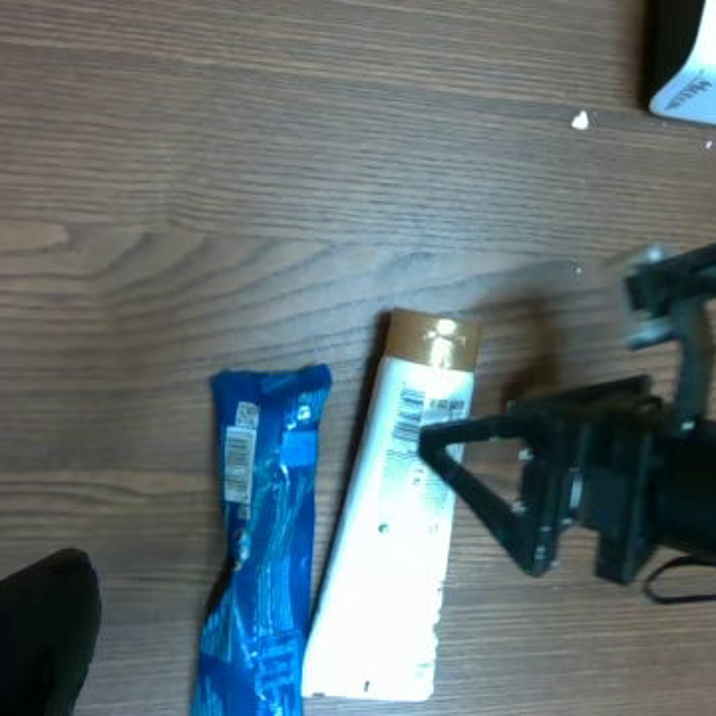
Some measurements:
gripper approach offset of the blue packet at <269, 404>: 205 millimetres.
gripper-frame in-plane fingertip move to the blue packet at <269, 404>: Left by 78 millimetres, then down by 88 millimetres.
